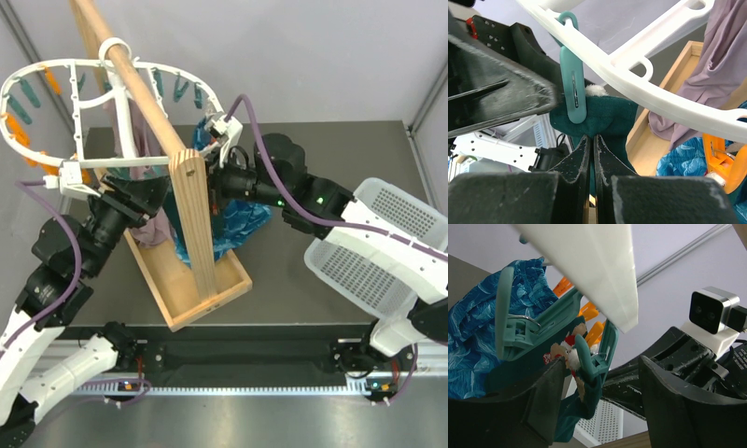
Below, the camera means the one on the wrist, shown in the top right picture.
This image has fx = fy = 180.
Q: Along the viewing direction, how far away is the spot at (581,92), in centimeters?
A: Around 13.3cm
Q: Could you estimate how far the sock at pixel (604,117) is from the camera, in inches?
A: Around 5.5in
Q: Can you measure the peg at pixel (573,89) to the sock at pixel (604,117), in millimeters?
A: Around 31mm
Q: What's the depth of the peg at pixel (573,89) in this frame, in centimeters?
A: Around 13.1cm
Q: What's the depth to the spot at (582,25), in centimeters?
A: Around 58.7cm
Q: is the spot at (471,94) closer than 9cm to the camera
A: No
